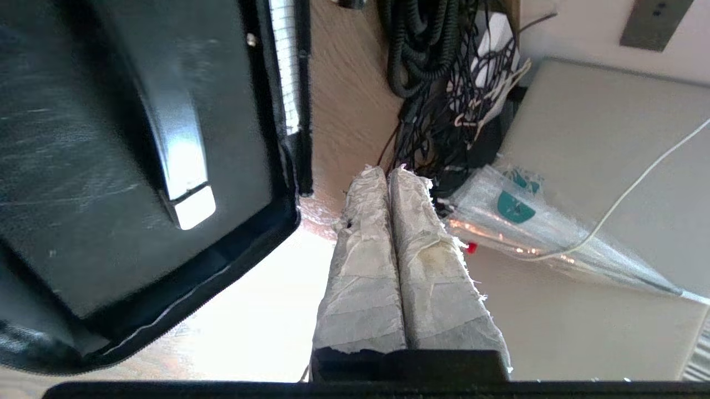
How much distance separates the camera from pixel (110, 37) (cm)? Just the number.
15

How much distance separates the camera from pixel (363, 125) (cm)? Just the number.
64

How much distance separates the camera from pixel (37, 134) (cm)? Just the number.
15

